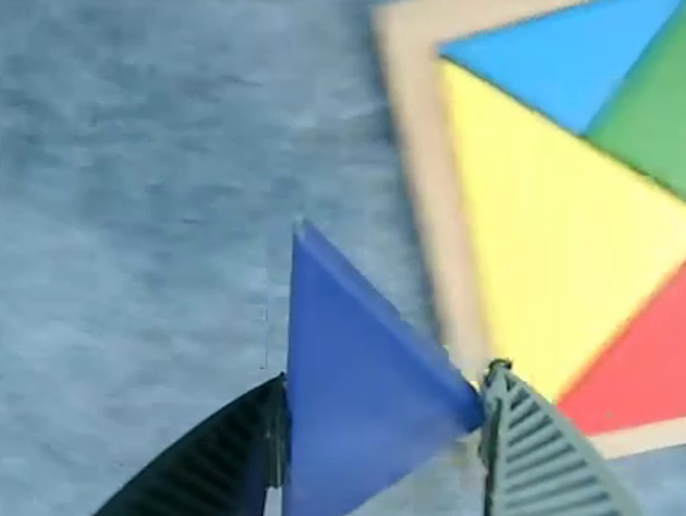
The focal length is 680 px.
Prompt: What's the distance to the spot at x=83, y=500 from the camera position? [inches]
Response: about 7.5 in

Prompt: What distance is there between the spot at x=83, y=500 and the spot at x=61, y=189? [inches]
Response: about 3.6 in

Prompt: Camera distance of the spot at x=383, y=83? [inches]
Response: about 5.5 in

